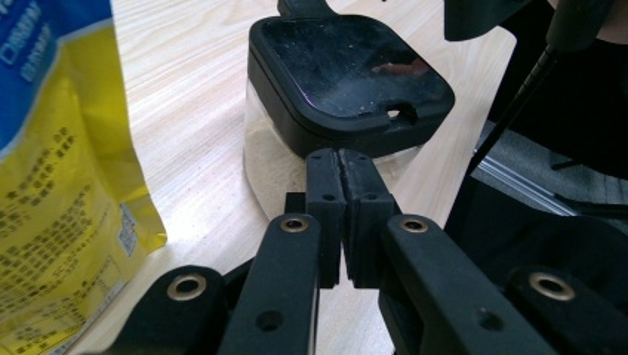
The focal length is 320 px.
From the lens, the glossy black lid near x=348, y=70 is about 126 mm away.
In camera coordinates, the surface at x=101, y=240 has a depth of 98 mm.
Seen from the camera, the surface at x=202, y=73 lies at a depth of 244 mm.
Between the surface at x=197, y=256 and the surface at x=496, y=166, the one that lies farther from the camera is the surface at x=496, y=166.
The photo places the surface at x=560, y=166 at a depth of 1321 mm.
